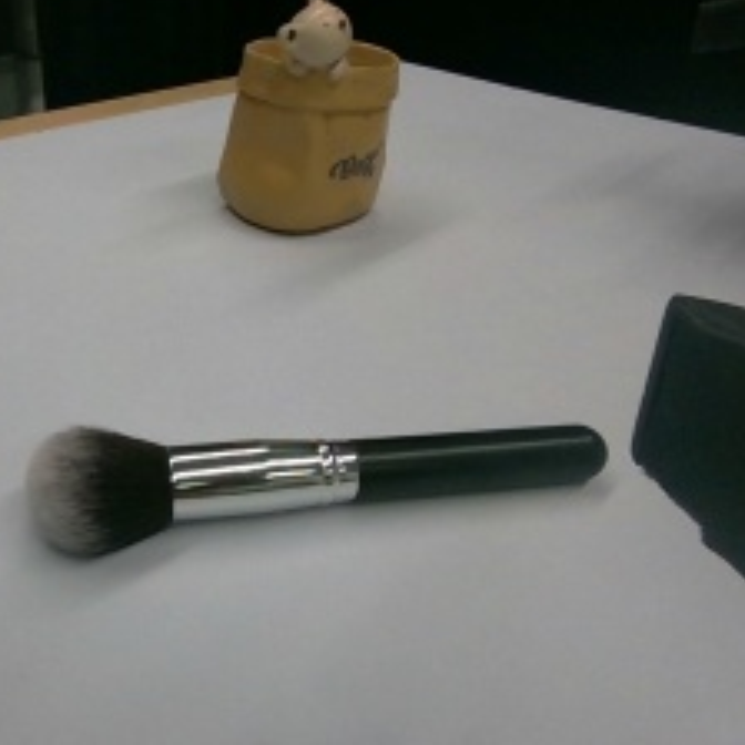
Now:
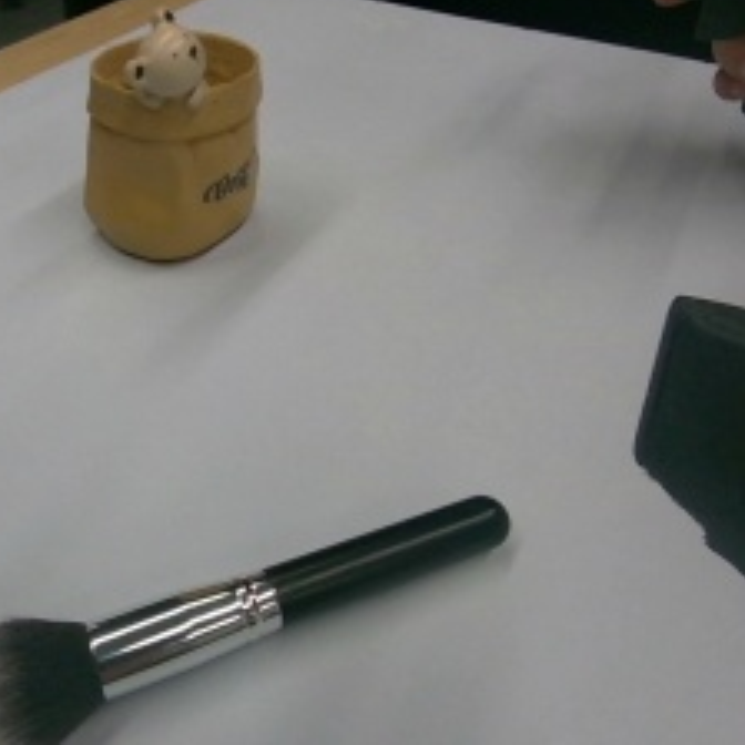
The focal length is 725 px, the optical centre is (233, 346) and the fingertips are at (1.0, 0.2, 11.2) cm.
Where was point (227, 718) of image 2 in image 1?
[289, 565]
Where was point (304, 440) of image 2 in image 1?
[400, 372]
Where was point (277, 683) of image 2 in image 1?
[345, 546]
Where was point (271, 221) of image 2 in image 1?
[390, 219]
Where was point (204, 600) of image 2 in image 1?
[284, 449]
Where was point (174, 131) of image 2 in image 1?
[313, 100]
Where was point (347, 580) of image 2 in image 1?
[431, 466]
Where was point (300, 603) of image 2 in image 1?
[379, 476]
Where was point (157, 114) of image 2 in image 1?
[301, 83]
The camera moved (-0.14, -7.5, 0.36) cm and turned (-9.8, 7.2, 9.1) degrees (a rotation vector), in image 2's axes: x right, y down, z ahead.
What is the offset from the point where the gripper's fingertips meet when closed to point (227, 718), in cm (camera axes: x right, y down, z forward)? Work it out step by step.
In image 1: (289, 565)
Lens distortion: small
With the camera's turn undone = (289, 565) rotated by (9.8, -7.2, -9.1) degrees = (221, 431)
Shift in y = 431 - 718 = -287 px
Pixels from centre = 431 - 346 = 85 px
Depth = (focal length * move down - pixels from centre * move ahead) / shift = (725 * (-7.5) - 85 * 0.36) / (-287) = (-5437.5 - 30.6) / (-287) = -5468.1 / (-287) = 19.1 cm
Right of the camera = (x - centre x) * depth / focal length = (227 - 233) * 19.1 / 725 = -0.2 cm
Down from the camera = (y - centre y) * depth / focal length = (718 - 346) * 19.1 / 725 = 9.8 cm
From the fingertips = (right, down, depth) - fingertips = (-0.2, 9.8, 19.1) - (1.0, 0.2, 11.2) = (-1.2, 9.6, 7.9) cm
Would the fingertips close on that exact spot? no
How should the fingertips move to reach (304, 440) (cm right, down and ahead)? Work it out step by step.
In image 1: (400, 372)
Lens distortion: small
With the camera's turn undone = (400, 372) rotated by (9.8, -7.2, -9.1) degrees = (300, 229)
Shift in y = 229 - 440 = -211 px
Pixels from centre = 229 - 346 = -117 px
Depth = (focal length * move down - pixels from centre * move ahead) / shift = (725 * (-7.5) - (-117) * 0.36) / (-211) = (-5437.5 - (-42.12)) / (-211) = -5395.38 / (-211) = 25.6 cm
Right of the camera = (x - centre x) * depth / focal length = (304 - 233) * 25.6 / 725 = 2.5 cm
Down from the camera = (y - centre y) * depth / focal length = (440 - 346) * 25.6 / 725 = 3.3 cm
From the fingertips = (right, down, depth) - fingertips = (2.5, 3.3, 25.6) - (1.0, 0.2, 11.2) = (1.5, 3.1, 14.4) cm
Would the fingertips close on that exact spot? no
